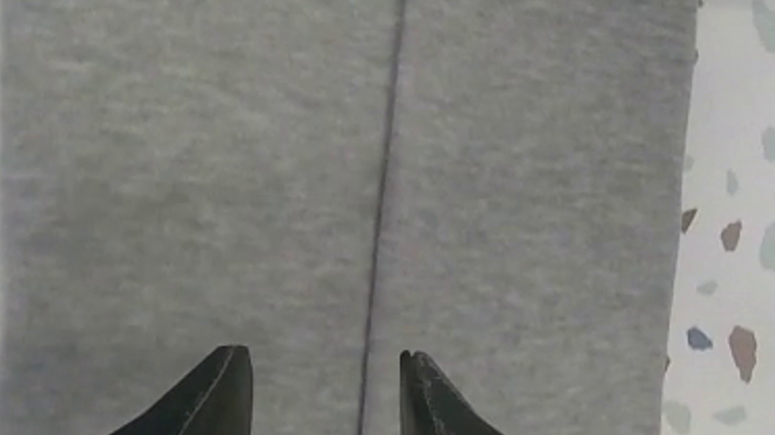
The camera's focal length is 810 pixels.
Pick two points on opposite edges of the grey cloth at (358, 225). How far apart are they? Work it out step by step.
Actual span ~ 20.4 cm
Opposite edges: (2, 218), (673, 232)
Span in the image = sqrt((673 - 2)**2 + (232 - 218)**2) = 671 px
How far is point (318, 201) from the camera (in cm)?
22.5
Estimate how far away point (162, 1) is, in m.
0.207
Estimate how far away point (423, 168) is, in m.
0.236
